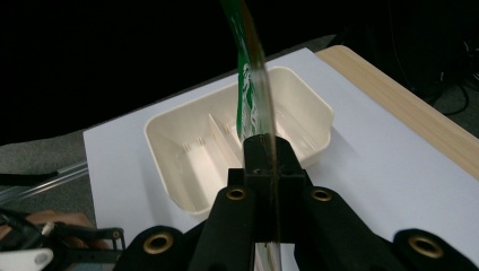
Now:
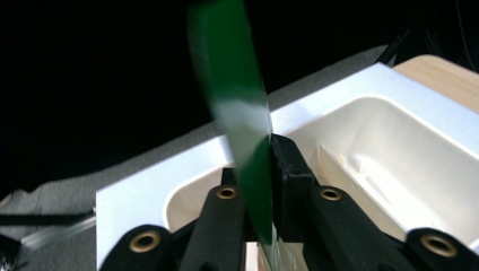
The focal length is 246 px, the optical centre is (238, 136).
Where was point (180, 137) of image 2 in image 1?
[146, 105]
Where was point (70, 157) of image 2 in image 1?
[33, 119]
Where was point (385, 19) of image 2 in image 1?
[335, 11]
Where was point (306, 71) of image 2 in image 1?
[265, 52]
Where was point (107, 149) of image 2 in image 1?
[73, 113]
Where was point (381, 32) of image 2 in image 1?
[331, 22]
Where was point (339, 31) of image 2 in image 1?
[295, 17]
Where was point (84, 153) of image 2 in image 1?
[48, 115]
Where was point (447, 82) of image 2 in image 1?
[349, 66]
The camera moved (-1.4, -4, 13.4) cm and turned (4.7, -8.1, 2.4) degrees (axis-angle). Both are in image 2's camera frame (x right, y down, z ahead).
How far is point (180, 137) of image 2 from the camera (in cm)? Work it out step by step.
In image 1: (146, 105)
Lens distortion: small
With the camera's turn undone = (146, 105) rotated by (-4.7, 8.1, -2.4) degrees = (184, 129)
Parallax in y = 129 − 137 = -8 px, too small to triangulate
Depth by eye ≈ 117.3 cm
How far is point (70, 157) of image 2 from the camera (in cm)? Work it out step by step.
In image 1: (33, 119)
Lens distortion: small
With the camera's turn undone = (33, 119) rotated by (-4.7, 8.1, -2.4) degrees = (86, 147)
Parallax in x = 86 − 70 = 16 px
Pixels from centre = 86 − 238 = -152 px
Depth = (focal length × move right − pixels from centre × move ahead) ÷ parallax = (246 × (-1.4) − (-152) × 13.4) ÷ 16 = (-344.4 − (-2036.8)) ÷ 16 = 1692.4 ÷ 16 = 105.8 cm
